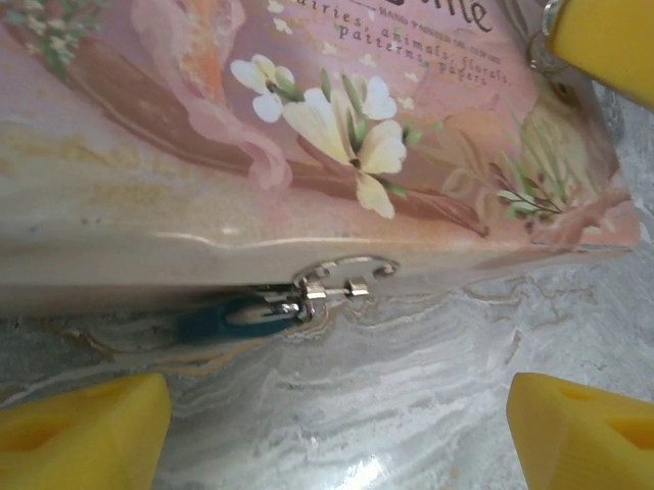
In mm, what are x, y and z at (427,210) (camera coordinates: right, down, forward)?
(19, -7, 81)

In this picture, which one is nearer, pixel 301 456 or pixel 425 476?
pixel 301 456

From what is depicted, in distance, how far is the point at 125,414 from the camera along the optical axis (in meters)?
0.08

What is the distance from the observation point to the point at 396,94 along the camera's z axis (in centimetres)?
8.6

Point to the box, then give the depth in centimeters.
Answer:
(308, 113), 7.2 centimeters

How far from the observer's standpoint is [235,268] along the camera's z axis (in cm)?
6.9

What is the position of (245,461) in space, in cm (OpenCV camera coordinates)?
(-2.8, 7.0, 12.9)

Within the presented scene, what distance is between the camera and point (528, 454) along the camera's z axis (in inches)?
3.32

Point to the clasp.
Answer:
(346,279)

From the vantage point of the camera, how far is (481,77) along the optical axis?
0.351 ft

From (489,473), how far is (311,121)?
185mm

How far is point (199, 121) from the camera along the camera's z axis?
0.197 feet

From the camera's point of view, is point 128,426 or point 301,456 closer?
point 128,426

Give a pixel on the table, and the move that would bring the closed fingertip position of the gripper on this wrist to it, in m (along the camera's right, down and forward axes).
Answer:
(429, 357), offset (0.043, 0.016, 0.090)

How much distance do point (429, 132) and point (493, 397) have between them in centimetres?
15.9

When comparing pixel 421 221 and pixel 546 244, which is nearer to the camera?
pixel 421 221

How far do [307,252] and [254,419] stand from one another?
9.0 centimetres

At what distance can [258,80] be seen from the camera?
6.8cm

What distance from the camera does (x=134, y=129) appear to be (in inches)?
2.15

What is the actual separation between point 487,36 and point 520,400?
10.0 centimetres
